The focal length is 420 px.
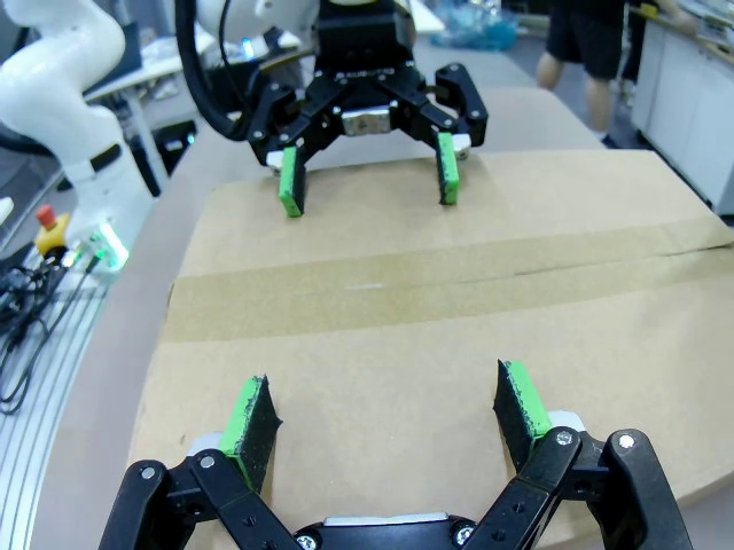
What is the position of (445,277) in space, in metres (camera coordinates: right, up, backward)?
(0.037, 0.003, -0.199)

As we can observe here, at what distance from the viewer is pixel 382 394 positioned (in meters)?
0.15

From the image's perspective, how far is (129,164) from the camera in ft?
1.78

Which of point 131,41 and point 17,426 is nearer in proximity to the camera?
point 17,426

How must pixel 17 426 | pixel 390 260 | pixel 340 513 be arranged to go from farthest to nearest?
pixel 17 426 > pixel 390 260 > pixel 340 513

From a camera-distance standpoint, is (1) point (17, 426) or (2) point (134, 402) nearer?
(2) point (134, 402)

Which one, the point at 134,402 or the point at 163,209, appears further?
the point at 163,209

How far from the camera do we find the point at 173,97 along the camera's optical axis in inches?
112.71

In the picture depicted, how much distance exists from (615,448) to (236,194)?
0.860 feet

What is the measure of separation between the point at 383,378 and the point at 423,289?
0.184 feet

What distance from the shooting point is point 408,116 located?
0.26m

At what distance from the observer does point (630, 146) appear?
2.14 meters

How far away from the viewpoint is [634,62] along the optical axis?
234.1 centimetres

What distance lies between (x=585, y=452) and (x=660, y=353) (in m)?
0.09

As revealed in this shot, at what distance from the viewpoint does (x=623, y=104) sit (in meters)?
2.58

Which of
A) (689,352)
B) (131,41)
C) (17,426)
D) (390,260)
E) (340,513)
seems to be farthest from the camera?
(131,41)

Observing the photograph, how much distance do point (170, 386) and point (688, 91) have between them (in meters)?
2.54

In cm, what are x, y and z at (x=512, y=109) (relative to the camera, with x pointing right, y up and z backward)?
(22.1, 26.9, -57.8)

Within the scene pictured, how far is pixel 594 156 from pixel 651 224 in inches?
3.42

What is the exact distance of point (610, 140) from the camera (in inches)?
86.22

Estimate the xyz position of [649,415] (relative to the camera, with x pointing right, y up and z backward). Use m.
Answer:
(0.106, -0.049, -0.127)

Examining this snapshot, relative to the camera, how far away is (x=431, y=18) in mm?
1301

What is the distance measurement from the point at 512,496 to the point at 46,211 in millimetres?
864
